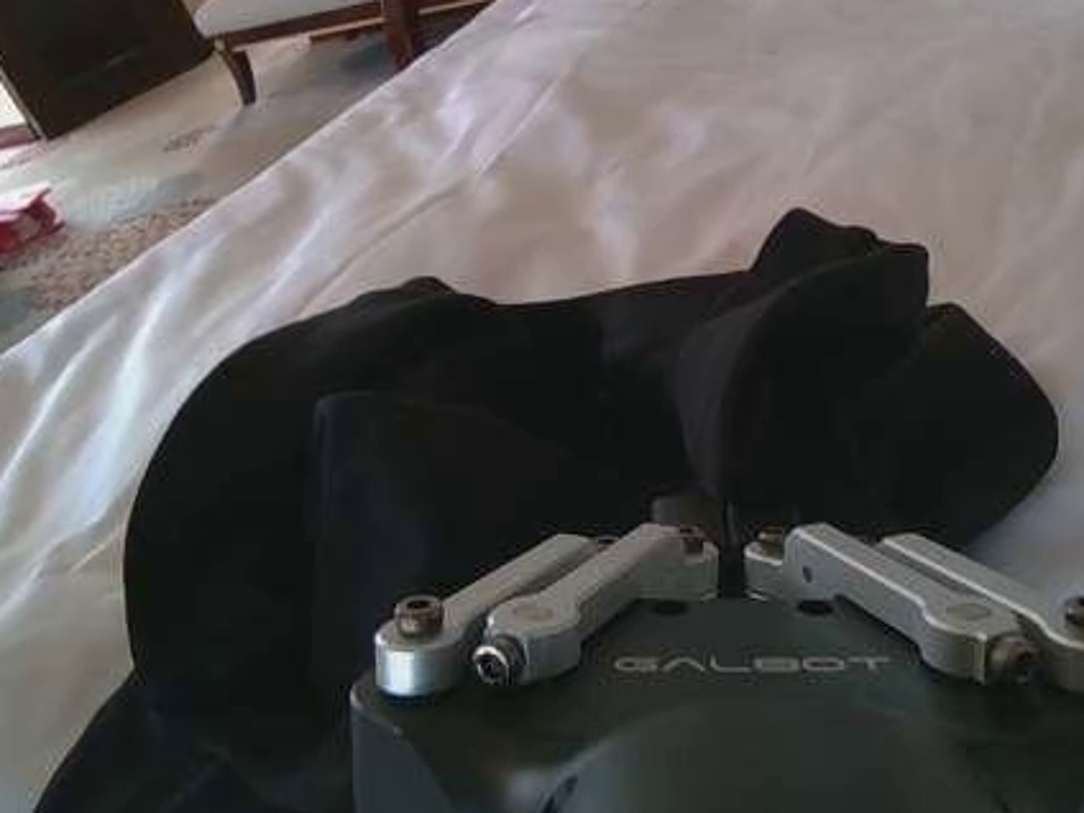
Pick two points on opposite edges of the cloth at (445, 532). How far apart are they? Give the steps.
Actual span ≈ 27.5 cm
Opposite edges: (84, 733), (927, 265)
Span in the image = √((927 − 84)² + (733 − 265)²) = 964 px
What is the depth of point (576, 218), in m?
0.511
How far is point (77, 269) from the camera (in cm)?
269.7
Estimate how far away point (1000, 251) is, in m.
0.378
